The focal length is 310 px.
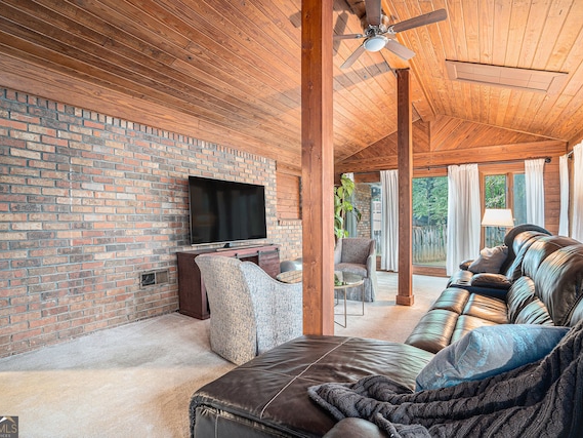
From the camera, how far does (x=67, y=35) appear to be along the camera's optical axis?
98.8 inches

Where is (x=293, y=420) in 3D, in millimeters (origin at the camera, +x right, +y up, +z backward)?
(5, -641, -1003)

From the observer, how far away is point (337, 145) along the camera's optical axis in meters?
6.45

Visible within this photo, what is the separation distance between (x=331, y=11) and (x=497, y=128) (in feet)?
16.2

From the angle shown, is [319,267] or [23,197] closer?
[319,267]

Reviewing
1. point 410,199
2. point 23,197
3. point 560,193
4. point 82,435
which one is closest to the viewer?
point 82,435

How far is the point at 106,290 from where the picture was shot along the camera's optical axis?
3258 millimetres

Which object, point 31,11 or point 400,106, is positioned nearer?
point 31,11

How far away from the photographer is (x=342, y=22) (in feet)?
11.0

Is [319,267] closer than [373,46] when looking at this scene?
Yes

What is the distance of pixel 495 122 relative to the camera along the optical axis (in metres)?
5.58

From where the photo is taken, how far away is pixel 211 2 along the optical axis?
2.59m

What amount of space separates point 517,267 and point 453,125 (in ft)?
13.2

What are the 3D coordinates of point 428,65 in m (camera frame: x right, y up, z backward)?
(1.73, 1.95, -4.04)

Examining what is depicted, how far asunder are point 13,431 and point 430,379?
7.14ft

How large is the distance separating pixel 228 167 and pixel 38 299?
2.88 meters

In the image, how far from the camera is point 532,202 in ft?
18.1

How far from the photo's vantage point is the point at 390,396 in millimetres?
996

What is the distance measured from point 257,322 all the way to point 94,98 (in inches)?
110

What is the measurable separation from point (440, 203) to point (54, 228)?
249 inches

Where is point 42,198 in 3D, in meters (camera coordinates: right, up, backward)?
(-2.29, 0.19, -2.80)

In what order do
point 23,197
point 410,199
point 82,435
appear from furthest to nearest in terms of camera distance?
point 410,199
point 23,197
point 82,435

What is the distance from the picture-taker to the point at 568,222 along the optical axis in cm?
508
